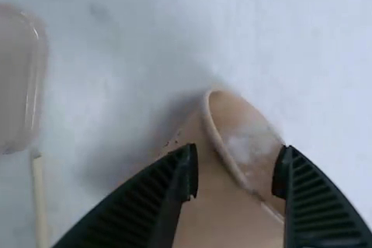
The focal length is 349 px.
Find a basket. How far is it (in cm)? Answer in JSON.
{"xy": [1, 83], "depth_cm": 14.2}
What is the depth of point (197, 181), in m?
0.133
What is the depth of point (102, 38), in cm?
17.0
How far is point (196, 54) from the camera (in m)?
0.173
